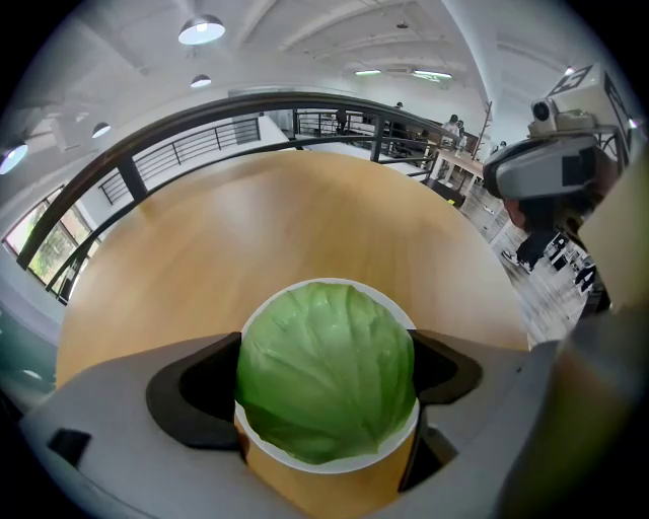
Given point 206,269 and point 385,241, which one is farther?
point 385,241

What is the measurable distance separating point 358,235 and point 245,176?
30.9 cm

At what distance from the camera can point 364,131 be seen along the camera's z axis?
9.448 ft

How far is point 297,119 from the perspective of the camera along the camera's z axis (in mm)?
3109

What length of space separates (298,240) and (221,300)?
0.362 feet

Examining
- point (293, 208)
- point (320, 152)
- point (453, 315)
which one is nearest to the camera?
point (453, 315)

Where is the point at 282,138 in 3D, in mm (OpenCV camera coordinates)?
(-799, -2363, 2525)

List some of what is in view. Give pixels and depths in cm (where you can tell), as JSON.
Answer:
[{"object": "dark railing", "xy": [204, 118]}, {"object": "tabletop", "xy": [284, 223], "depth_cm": 20.9}, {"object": "cabbage", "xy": [327, 369]}]

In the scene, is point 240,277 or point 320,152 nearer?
point 240,277

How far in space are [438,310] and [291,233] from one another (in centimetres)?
19.5

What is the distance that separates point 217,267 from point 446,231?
34.6 centimetres

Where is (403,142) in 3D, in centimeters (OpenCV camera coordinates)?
(64.8, -93.3, 98.0)

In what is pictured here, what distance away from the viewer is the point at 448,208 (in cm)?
27.5

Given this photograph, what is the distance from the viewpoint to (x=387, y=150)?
2909 millimetres

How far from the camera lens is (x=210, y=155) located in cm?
258.4

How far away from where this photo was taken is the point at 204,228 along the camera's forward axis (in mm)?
201

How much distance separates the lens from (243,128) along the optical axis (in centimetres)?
259.6

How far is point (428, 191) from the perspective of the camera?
320 millimetres
